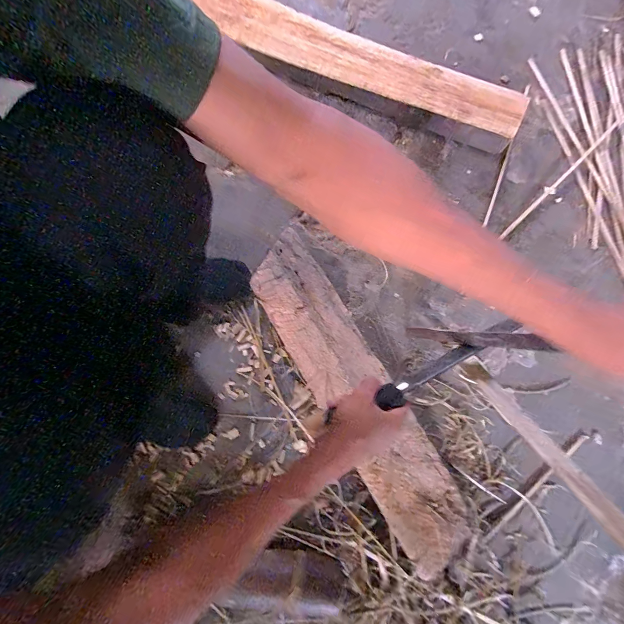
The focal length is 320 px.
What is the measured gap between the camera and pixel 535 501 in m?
0.524

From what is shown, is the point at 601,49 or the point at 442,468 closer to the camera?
the point at 442,468

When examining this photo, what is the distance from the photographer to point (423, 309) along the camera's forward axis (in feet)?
1.895

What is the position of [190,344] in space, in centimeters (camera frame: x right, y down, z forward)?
(-21.3, 5.8, 56.3)

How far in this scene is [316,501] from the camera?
52.0cm

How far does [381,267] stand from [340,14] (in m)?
0.588

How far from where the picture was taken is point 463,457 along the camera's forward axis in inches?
20.91

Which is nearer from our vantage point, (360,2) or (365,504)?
(365,504)

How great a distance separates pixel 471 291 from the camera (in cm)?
24.2

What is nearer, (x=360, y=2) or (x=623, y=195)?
(x=623, y=195)

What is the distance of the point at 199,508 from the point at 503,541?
0.484 m

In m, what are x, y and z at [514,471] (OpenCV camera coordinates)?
(0.332, 0.262, 0.530)

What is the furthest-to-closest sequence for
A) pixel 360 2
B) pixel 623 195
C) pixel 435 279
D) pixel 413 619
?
pixel 360 2 → pixel 623 195 → pixel 413 619 → pixel 435 279

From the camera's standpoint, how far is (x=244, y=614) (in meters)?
0.483

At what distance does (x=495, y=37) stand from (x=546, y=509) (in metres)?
0.935

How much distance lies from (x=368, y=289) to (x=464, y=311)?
171mm

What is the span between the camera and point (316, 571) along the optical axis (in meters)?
0.468

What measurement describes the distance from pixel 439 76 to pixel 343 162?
1.898 ft

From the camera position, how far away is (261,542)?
49.0 centimetres

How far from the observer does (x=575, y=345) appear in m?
0.215

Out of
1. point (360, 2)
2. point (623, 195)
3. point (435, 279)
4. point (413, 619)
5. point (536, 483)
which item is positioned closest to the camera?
point (435, 279)

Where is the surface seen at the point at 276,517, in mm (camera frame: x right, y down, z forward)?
(-57, 326, 509)

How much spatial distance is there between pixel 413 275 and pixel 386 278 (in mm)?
51
